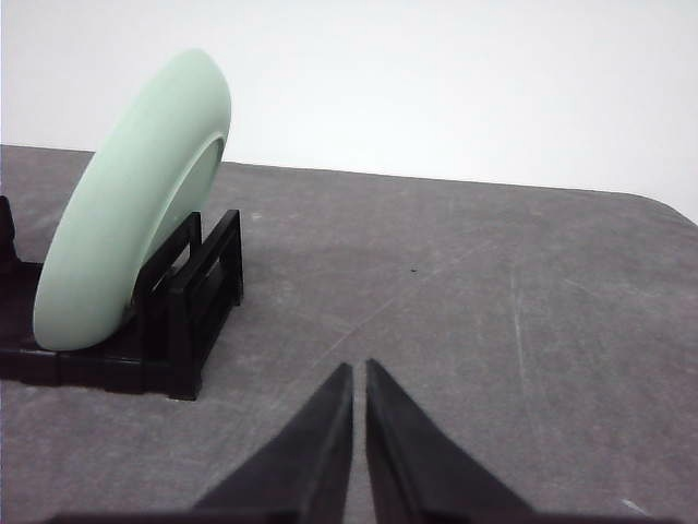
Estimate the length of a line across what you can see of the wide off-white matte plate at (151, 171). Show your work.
Actual span ≈ 17.4 cm
Opposite edges: (37, 342), (222, 73)
Span in pixels = √((222 - 37)² + (342 - 73)²) = 326 px
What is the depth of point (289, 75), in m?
0.663
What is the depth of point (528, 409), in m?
0.312
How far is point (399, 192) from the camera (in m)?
0.650
